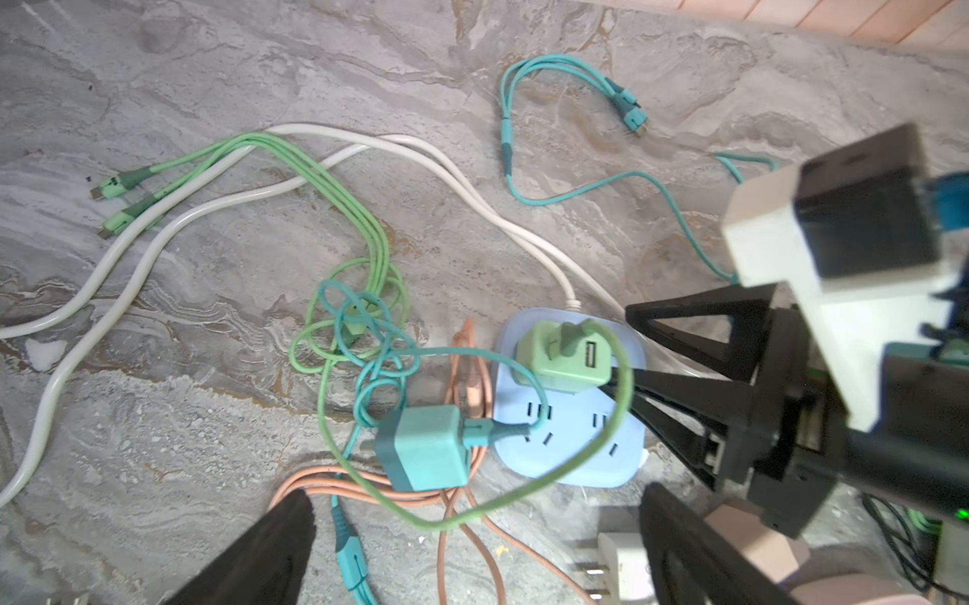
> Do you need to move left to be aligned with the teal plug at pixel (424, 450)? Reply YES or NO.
YES
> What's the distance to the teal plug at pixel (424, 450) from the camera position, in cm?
About 17.3 cm from the camera.
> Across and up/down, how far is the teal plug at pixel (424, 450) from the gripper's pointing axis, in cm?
Move 2.4 cm left and 5.0 cm down.
